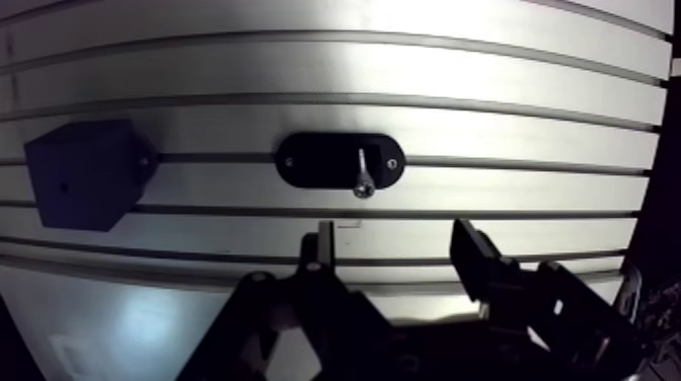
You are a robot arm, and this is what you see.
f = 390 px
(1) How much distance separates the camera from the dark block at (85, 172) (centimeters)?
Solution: 25.0 cm
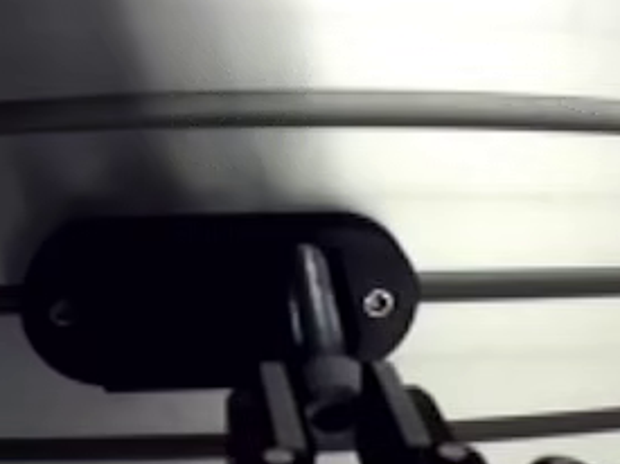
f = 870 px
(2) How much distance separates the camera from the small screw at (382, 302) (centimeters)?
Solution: 22.9 cm
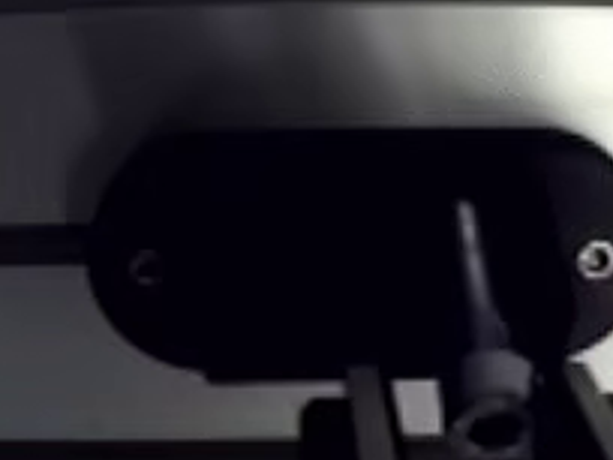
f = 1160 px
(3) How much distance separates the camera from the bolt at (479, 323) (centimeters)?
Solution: 18.0 cm
